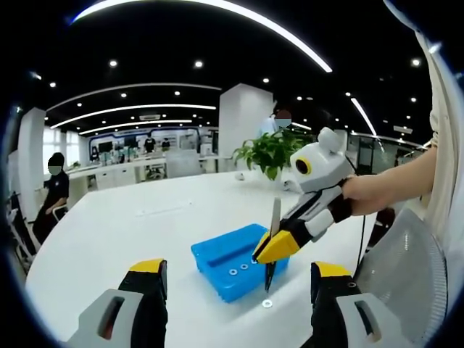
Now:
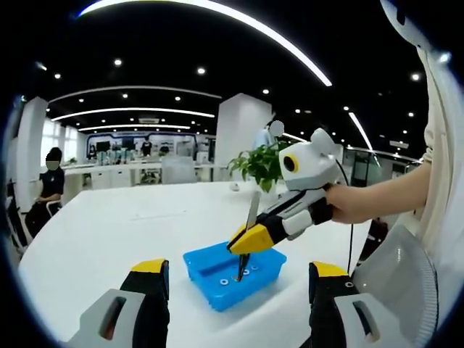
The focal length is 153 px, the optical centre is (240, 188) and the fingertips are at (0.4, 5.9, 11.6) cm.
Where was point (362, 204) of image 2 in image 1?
[375, 193]
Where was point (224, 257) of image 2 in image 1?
[233, 246]
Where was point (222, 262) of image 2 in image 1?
[231, 252]
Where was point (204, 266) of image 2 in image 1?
[212, 257]
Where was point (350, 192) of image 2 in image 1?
[362, 183]
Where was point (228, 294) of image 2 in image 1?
[237, 285]
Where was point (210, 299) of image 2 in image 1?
[219, 290]
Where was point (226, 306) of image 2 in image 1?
[235, 297]
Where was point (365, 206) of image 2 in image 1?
[377, 195]
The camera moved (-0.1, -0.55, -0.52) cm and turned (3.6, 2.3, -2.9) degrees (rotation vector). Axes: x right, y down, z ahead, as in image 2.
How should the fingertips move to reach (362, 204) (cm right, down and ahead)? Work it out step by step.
Match in image 1: (375, 193)
Lens distortion: too large to triangulate
Depth: about 16.2 cm
Right of the camera: about 16.9 cm
Down from the camera: about 2.1 cm
Offset = (right, down, depth) - fingertips = (16.9, 2.1, 16.2) - (0.4, 5.9, 11.6) = (16.5, -3.8, 4.6) cm
Between the fingers? no
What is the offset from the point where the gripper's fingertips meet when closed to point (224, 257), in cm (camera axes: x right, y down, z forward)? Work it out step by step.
Match in image 1: (233, 246)
Lens distortion: small
With the camera's turn undone = (233, 246) rotated by (-3.6, -2.3, 2.9) degrees = (223, 257)
Disparity in x = 223 - 224 = -1 px, too small to triangulate
Depth: about 31.1 cm
Right of the camera: about -3.6 cm
Down from the camera: about 14.9 cm
Offset = (right, down, depth) - fingertips = (-3.6, 14.9, 31.1) - (0.4, 5.9, 11.6) = (-4.0, 9.0, 19.5) cm
Between the fingers? no
